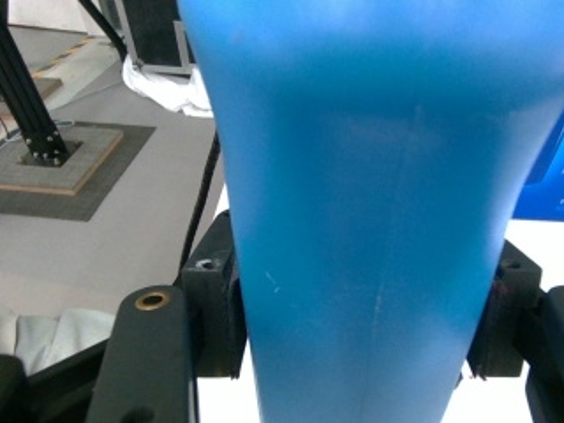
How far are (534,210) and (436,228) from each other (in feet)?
1.237

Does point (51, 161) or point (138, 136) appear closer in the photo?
point (51, 161)

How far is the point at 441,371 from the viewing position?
0.234 feet

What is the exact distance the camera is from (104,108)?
188.9cm

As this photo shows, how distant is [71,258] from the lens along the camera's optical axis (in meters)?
1.206

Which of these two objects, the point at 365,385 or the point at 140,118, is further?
the point at 140,118

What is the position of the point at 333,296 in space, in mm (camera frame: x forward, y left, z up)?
(58, -8, -13)

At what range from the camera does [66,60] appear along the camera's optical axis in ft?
7.597

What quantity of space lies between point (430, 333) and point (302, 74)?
0.048m

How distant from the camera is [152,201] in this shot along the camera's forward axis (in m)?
1.387

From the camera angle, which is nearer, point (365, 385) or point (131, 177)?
point (365, 385)

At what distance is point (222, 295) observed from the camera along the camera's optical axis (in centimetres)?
7.5

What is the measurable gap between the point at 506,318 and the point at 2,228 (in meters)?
1.553

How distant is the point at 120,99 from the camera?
195.9cm

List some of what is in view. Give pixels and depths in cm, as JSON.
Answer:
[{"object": "bottle", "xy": [367, 196], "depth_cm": 4.7}]

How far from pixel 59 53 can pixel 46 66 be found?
0.647ft

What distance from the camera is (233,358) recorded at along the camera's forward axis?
7.9cm

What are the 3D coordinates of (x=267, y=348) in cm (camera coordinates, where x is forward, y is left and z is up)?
(7.3, 0.3, -2.6)
